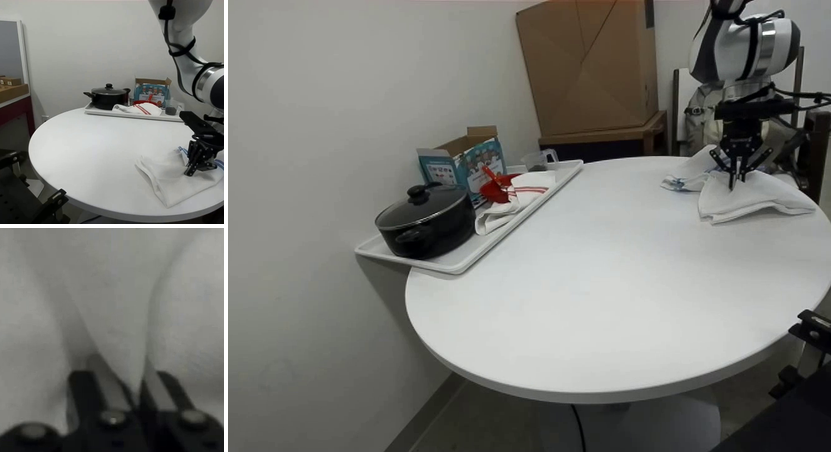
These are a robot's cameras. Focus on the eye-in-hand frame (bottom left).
1. Can you tell how far the spot at (x=55, y=289) is from the camera, in centimetres? No need to be exact. Return JSON.
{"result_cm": 17}
2. Find the real distance, not the image one, between the spot at (x=183, y=312) and the spot at (x=55, y=289). Use centimetres. No need to be exact. Return JSON.
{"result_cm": 4}
3. I want to know how far the spot at (x=85, y=396) is from the camera. Use centimetres. No need to be exact. Return JSON.
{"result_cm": 15}
4. how far away is the spot at (x=33, y=376) from the camera in this shot
Use centimetres. No need to be exact. Return JSON.
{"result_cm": 16}
5. Is the spot at (x=46, y=302) nearer than 10cm to the camera or not? Return JSON.
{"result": false}
